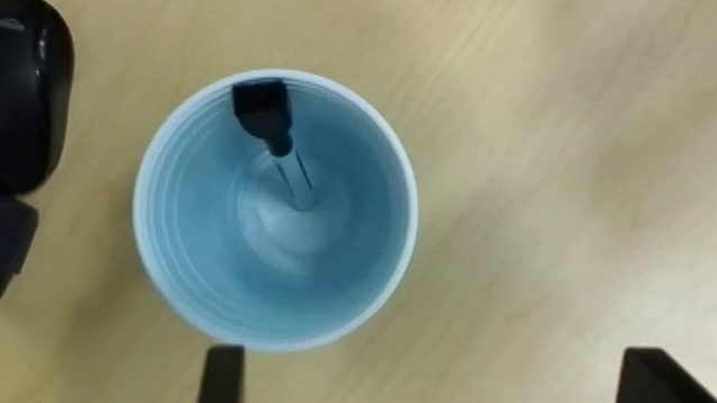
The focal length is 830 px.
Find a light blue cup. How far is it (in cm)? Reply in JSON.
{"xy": [276, 275], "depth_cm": 38.6}
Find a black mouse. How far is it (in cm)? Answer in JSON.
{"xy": [6, 72], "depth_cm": 37.8}
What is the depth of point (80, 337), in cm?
41.9
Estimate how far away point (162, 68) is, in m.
0.400
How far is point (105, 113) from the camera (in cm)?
40.6
